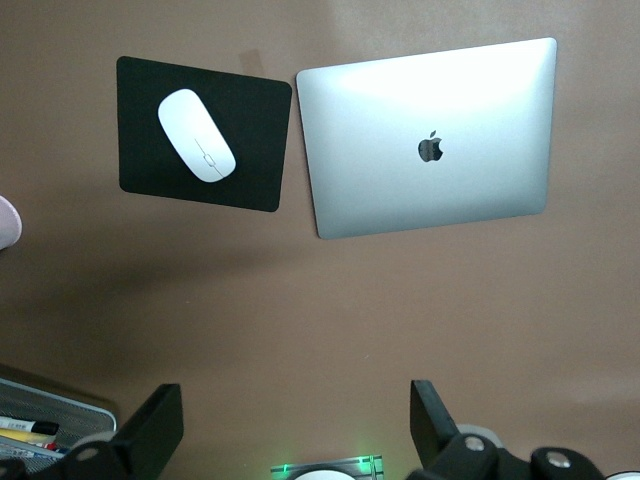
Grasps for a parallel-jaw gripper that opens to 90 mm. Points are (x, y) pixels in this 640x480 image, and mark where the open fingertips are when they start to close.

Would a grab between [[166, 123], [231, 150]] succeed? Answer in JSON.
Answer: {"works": false, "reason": "too_narrow"}

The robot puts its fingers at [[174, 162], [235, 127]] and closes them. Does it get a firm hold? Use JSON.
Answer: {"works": true}

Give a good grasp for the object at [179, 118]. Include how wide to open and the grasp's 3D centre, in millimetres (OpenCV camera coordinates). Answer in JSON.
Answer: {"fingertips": [[173, 152], [226, 122]], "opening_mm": 77, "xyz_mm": [-151, -131, 472]}

